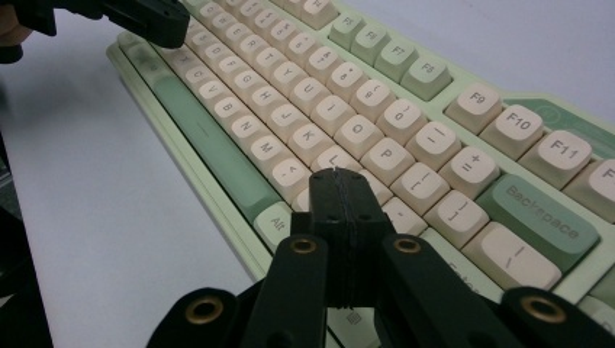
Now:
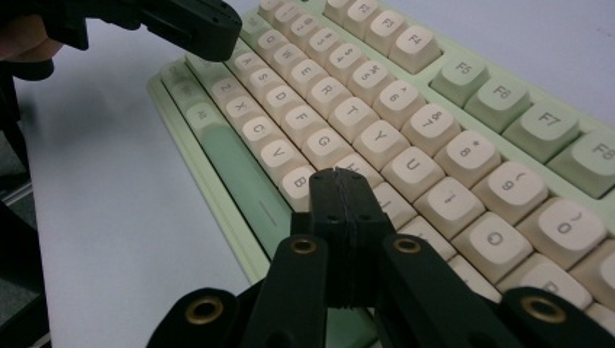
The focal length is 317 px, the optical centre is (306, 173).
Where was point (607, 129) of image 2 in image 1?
[431, 54]
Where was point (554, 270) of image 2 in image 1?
[391, 142]
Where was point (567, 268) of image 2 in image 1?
[401, 142]
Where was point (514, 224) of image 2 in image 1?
[372, 120]
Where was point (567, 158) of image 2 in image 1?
[407, 75]
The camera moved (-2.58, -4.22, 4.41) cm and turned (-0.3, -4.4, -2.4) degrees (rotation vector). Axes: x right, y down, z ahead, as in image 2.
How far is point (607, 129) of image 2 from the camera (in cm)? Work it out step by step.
Match in image 1: (431, 54)
Lens distortion: small
Without the rotation = (431, 54) rotated by (0.3, 4.4, 2.4) degrees = (466, 54)
Shift in x = 466 - 607 = -141 px
Pixels from centre = 466 - 306 = 160 px
Depth = (focal length * move right - pixels from centre * move ahead) / shift = (317 * (-2.58) - 160 * 4.41) / (-141) = (-817.86 - 705.6) / (-141) = -1523.46 / (-141) = 10.8 cm
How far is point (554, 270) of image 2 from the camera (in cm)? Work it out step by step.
Match in image 1: (391, 142)
Lens distortion: small
Without the rotation = (391, 142) rotated by (0.3, 4.4, 2.4) degrees = (419, 144)
Shift in x = 419 - 554 = -135 px
Pixels from centre = 419 - 306 = 113 px
Depth = (focal length * move right - pixels from centre * move ahead) / shift = (317 * (-2.58) - 113 * 4.41) / (-135) = (-817.86 - 498.33) / (-135) = -1316.19 / (-135) = 9.7 cm
